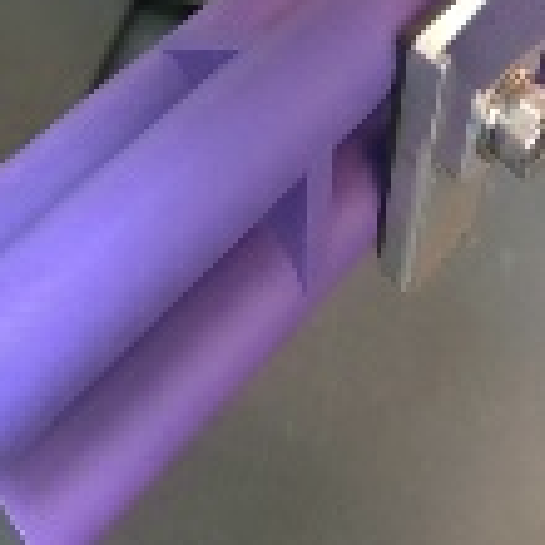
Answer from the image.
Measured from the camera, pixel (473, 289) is twenty-six centimetres away.
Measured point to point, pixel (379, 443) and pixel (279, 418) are three centimetres apart.
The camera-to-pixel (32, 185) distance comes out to twelve centimetres.
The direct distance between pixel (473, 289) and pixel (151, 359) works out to seventeen centimetres.
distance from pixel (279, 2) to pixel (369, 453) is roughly thirteen centimetres
